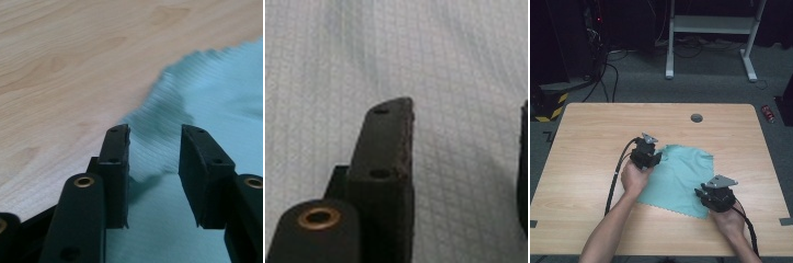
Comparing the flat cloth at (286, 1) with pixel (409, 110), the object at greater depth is the flat cloth at (286, 1).
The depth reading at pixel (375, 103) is 4.9 in.
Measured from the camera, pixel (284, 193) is 4.4 in away.
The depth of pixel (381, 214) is 2.8 in.
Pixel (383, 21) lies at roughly 5.4 in from the camera.
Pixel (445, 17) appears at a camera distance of 5.4 in.
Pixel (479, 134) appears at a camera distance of 4.7 in.
